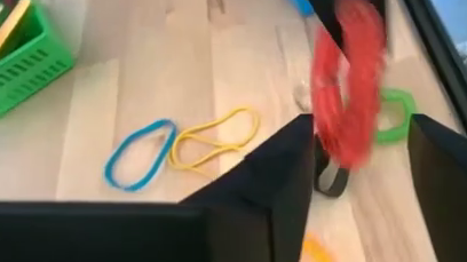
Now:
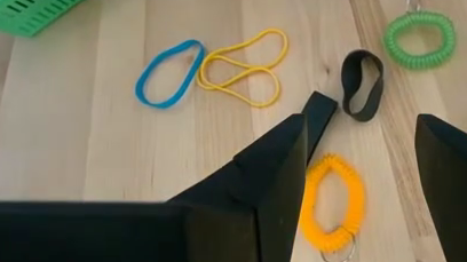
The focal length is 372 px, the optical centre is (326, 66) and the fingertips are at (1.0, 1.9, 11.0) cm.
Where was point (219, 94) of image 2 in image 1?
[189, 174]
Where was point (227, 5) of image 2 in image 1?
[199, 83]
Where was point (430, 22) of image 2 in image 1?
[394, 98]
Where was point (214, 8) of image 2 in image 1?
[187, 86]
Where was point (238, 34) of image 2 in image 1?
[210, 112]
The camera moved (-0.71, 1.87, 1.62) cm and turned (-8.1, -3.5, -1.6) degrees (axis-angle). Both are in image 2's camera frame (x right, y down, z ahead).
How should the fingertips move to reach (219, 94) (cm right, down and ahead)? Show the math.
Same point in image 1: (189, 174)
Lens distortion: small
Without the rotation = (189, 174) rotated by (8.1, 3.5, 1.6) degrees = (216, 114)
Shift in y = 114 − 94 = 20 px
Pixels from centre = 114 − 66 = 48 px
Depth = (focal length × move down − pixels from centre × move ahead) ÷ shift = (372 × 1.87 − 48 × 1.62) ÷ 20 = (695.64 − 77.76) ÷ 20 = 617.88 ÷ 20 = 30.9 cm
Right of the camera = (x − centre x) × depth ÷ focal length = (219 − 326) × 30.9 ÷ 372 = -8.9 cm
Down from the camera = (y − centre y) × depth ÷ focal length = (94 − 66) × 30.9 ÷ 372 = 2.3 cm
From the fingertips = (right, down, depth) − fingertips = (-8.9, 2.3, 30.9) − (1.0, 1.9, 11.0) = (-9.9, 0.4, 19.9) cm
Between the fingers? no
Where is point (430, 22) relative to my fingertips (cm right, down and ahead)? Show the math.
Same point in image 1: (394, 98)
Lens distortion: small
Without the rotation = (394, 98) rotated by (8.1, 3.5, 1.6) degrees = (417, 48)
Shift in y = 48 − 22 = 26 px
Pixels from centre = 48 − 66 = -18 px
Depth = (focal length × move down − pixels from centre × move ahead) ÷ shift = (372 × 1.87 − (-18) × 1.62) ÷ 26 = (695.64 − (-29.16)) ÷ 26 = 724.8 ÷ 26 = 27.9 cm
Right of the camera = (x − centre x) × depth ÷ focal length = (430 − 326) × 27.9 ÷ 372 = 7.8 cm
Down from the camera = (y − centre y) × depth ÷ focal length = (22 − 66) × 27.9 ÷ 372 = -3.3 cm
From the fingertips = (right, down, depth) − fingertips = (7.8, -3.3, 27.9) − (1.0, 1.9, 11.0) = (6.8, -5.2, 16.9) cm
Between the fingers? no
